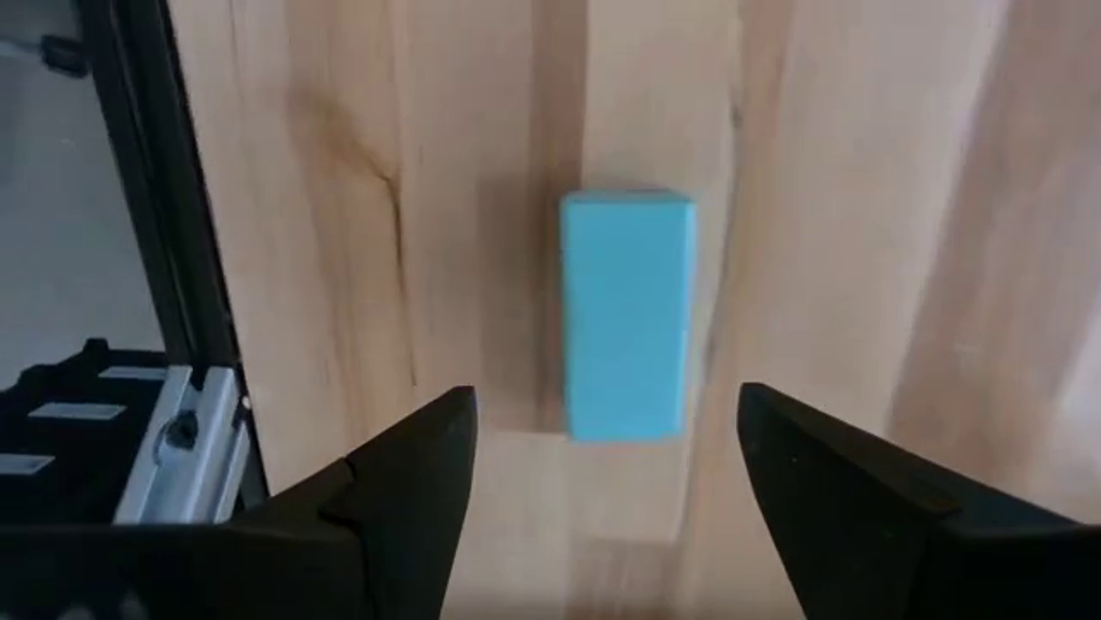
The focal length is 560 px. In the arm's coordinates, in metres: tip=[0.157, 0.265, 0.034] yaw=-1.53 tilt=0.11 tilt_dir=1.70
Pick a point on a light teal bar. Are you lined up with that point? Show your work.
Light teal bar: at (628, 314)
Where the gripper would land: (617, 344)
Offset right in the picture ≈ 0.002 m
Offset up in the picture ≈ 0.008 m
Picture right, in the arm's axes = (cos(yaw), sin(yaw)) = (cos(-1.53), sin(-1.53)) = (0.041, -0.999)
Picture up, in the arm's axes = (-sin(yaw), cos(yaw)) = (0.999, 0.041)
Move = offset right × picture right + offset up × picture up = 0.002 × (0.041, -0.999) + 0.008 × (0.999, 0.041) = (0.008, -0.002) m
New position = tip + move = (0.157, 0.265) + (0.008, -0.002) = (0.165, 0.263) m
Distance to move = √(0.008² + (-0.002)²) = 0.008 m
Lined up (within 0.02 m)? 0.008 < 0.02, so yes
